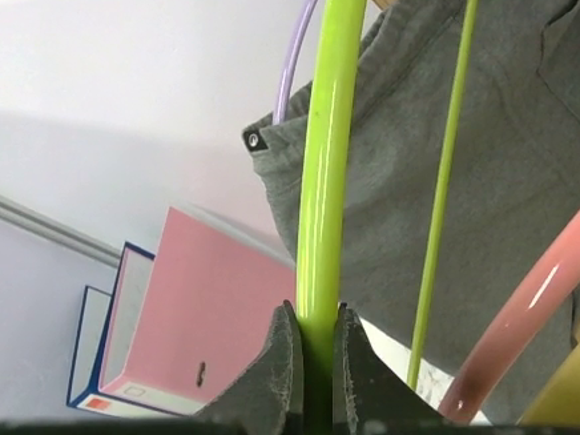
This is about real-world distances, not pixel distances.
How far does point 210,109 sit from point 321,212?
593 millimetres

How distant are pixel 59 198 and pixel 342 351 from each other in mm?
934

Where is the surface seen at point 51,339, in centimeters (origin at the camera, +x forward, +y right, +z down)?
(95.8, -43.0, 22.2)

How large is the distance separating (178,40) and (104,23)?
8.3 cm

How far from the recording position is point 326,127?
125 millimetres

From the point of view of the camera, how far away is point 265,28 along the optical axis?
0.57 meters

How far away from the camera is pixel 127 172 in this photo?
840 mm

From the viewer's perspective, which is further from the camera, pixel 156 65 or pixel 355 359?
pixel 156 65

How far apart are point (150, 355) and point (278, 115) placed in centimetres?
51.9

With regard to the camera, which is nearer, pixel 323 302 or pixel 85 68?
pixel 323 302

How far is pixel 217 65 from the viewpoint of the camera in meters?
0.63

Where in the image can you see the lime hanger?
[335, 112]

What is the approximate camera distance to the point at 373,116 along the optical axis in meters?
0.33

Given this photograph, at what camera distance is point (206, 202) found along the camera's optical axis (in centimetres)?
87.8

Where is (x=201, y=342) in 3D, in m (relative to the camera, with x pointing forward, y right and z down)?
(0.796, -0.134, 0.191)

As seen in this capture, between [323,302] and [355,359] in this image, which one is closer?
[355,359]

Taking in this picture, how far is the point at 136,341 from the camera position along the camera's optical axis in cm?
72.8

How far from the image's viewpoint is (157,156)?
791 millimetres
